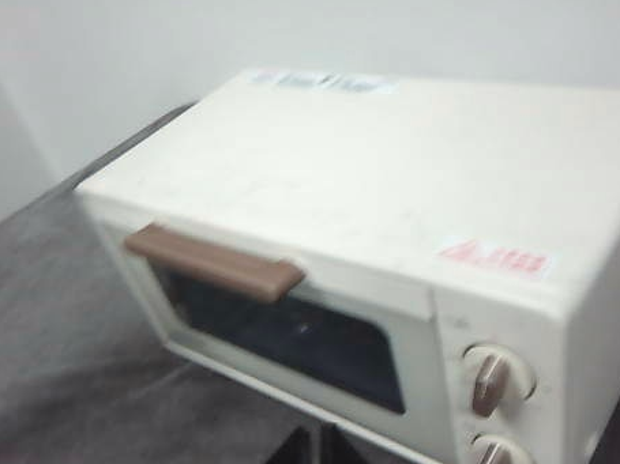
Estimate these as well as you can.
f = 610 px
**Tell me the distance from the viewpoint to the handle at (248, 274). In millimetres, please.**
345 millimetres

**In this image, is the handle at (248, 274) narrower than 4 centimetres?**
yep

